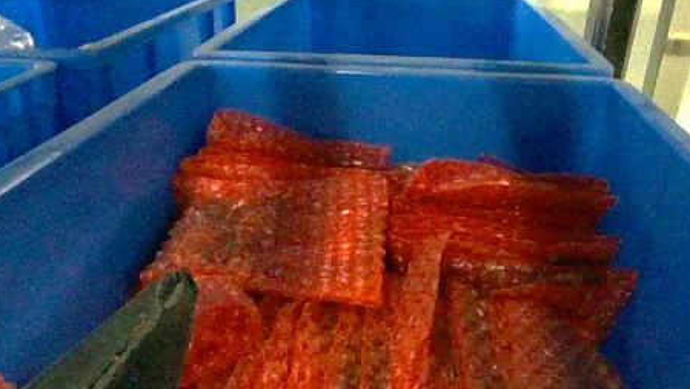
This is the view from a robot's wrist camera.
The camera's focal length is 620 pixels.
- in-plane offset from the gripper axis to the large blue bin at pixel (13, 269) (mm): left by 174 and down by 108
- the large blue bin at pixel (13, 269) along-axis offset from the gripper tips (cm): 13
